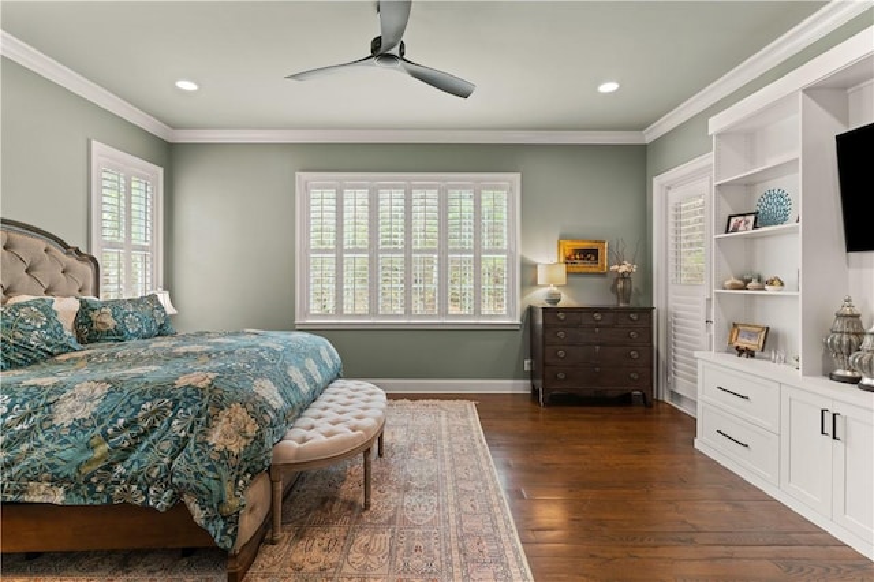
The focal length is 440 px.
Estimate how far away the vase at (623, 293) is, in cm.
463.7
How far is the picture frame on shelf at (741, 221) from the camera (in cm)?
311.3
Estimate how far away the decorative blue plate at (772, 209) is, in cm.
298.2
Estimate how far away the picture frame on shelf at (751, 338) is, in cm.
305.5
